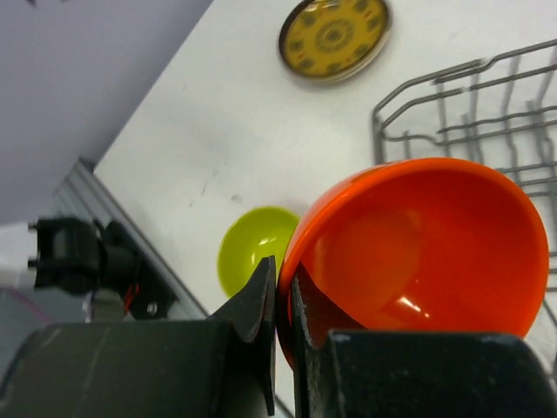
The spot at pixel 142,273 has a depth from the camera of 49.8 cm.
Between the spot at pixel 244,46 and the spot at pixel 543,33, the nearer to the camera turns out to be the spot at pixel 543,33.
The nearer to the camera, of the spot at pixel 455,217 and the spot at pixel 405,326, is the spot at pixel 405,326.
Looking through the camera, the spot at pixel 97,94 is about 62.2 cm away.
